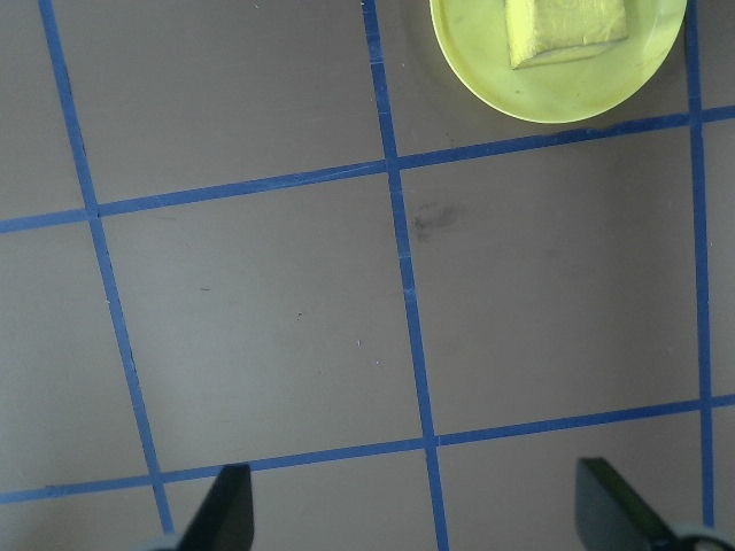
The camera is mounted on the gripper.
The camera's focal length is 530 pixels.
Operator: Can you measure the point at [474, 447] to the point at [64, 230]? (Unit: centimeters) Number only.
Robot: 39.2
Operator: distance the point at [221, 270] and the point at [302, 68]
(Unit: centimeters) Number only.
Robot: 17.4
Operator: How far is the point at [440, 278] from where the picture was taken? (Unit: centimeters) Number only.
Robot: 43.9
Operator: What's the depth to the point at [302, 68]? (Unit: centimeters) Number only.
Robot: 40.8
